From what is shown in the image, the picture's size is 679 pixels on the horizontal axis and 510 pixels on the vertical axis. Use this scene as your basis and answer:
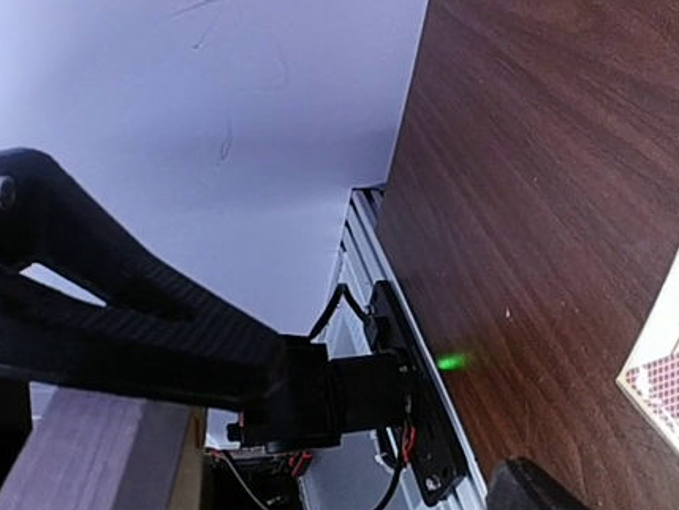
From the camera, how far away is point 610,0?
20.6 centimetres

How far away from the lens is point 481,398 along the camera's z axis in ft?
1.122

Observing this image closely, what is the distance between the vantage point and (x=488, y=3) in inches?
11.87

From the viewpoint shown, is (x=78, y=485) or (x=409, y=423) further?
(x=409, y=423)

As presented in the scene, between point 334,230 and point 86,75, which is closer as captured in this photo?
point 86,75

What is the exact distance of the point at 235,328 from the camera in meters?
0.085

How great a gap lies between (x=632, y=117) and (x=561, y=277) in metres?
0.092

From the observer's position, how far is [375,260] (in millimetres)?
521

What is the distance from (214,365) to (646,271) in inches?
7.90

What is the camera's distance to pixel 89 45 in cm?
39.4

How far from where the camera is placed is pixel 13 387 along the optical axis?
12.2 cm

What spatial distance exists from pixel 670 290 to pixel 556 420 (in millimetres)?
121

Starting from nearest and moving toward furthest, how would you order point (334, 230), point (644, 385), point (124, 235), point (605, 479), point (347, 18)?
point (124, 235)
point (644, 385)
point (605, 479)
point (347, 18)
point (334, 230)

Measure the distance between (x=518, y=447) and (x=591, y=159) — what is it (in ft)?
0.571

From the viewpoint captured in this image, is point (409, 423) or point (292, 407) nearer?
point (292, 407)

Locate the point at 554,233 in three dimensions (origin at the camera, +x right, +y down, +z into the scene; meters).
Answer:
(0.113, -0.010, 0.268)

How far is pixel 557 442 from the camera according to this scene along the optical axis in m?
0.266

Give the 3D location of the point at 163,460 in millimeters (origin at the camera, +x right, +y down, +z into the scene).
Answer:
(-24, 29, 70)

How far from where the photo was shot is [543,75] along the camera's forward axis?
0.262m

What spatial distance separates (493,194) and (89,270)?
269 mm

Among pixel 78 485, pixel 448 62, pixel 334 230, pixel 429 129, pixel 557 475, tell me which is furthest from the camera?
pixel 334 230

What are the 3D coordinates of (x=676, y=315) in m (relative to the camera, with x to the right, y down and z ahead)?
(0.123, 0.024, 0.170)

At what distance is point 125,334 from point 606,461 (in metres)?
0.242
